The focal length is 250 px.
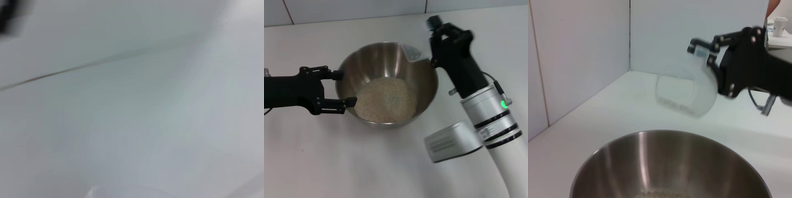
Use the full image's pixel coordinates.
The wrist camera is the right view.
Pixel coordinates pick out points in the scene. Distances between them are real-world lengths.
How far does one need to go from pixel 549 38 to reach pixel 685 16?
1.349 feet

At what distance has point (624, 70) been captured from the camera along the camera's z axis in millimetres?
834

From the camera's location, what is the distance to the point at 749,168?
325 millimetres

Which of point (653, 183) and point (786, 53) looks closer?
point (653, 183)

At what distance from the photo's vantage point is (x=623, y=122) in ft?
1.85

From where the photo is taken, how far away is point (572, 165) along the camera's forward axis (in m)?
0.43

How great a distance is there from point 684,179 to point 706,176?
0.115 feet

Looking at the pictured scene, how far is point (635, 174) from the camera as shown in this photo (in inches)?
14.82

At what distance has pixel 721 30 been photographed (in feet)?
2.39

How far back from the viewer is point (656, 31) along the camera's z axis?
0.79 m

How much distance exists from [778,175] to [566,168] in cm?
35.9

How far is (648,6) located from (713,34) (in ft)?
0.70

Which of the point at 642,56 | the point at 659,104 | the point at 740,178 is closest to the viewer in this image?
the point at 740,178

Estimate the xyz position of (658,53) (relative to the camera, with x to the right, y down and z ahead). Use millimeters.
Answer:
(6, -152, 816)

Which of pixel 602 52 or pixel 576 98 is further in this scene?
pixel 602 52

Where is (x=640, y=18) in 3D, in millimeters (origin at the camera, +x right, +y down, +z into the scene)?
(-54, -254, 789)

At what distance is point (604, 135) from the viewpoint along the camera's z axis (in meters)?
0.52
